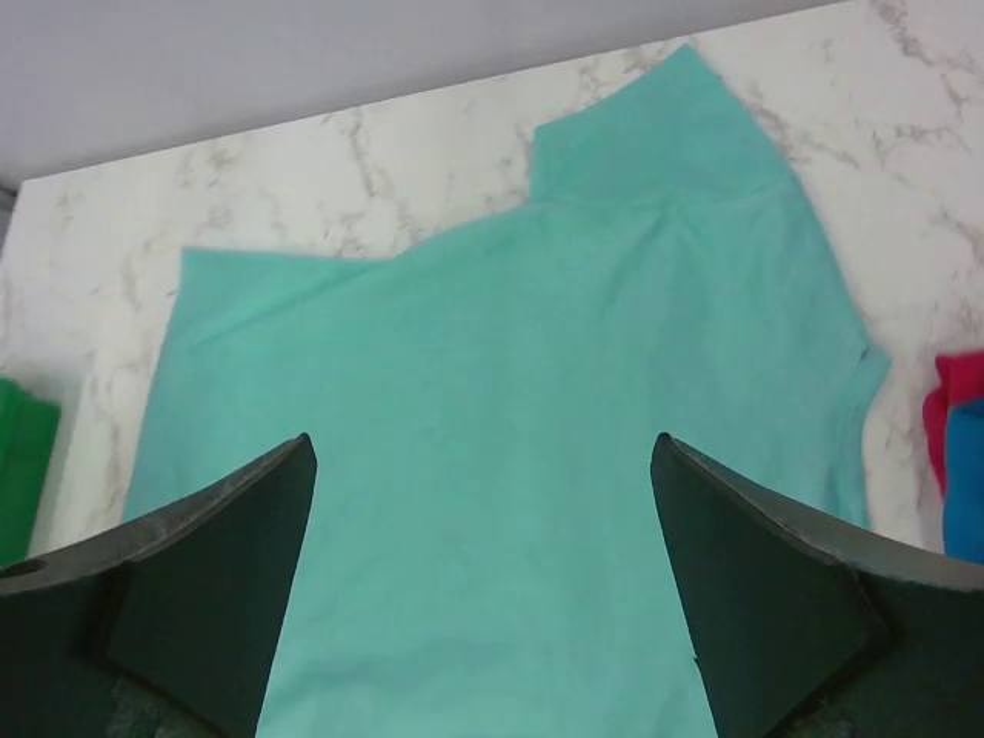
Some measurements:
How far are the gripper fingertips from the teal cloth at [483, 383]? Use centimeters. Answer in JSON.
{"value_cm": 29}

